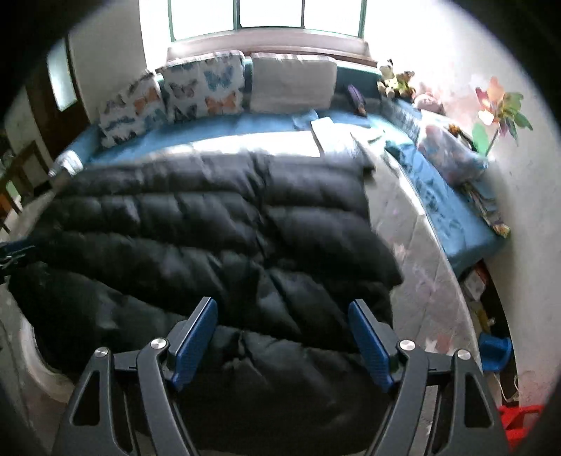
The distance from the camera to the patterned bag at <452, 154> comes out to 74.1 cm.
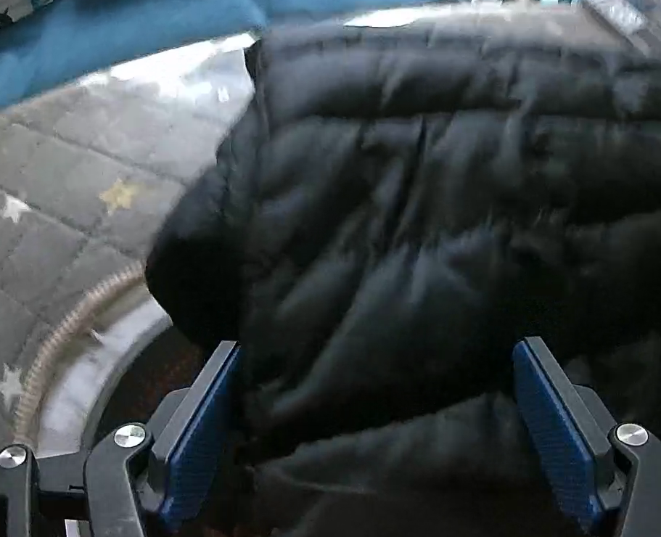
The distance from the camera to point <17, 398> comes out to 20.1 cm.
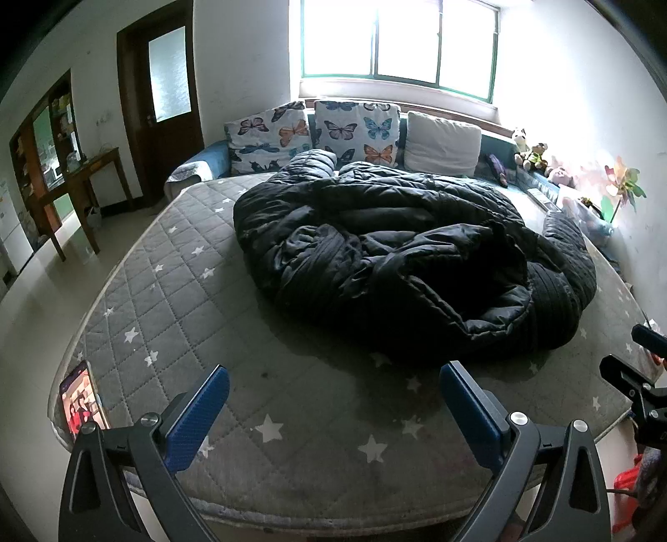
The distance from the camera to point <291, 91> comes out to 156.8 cm.
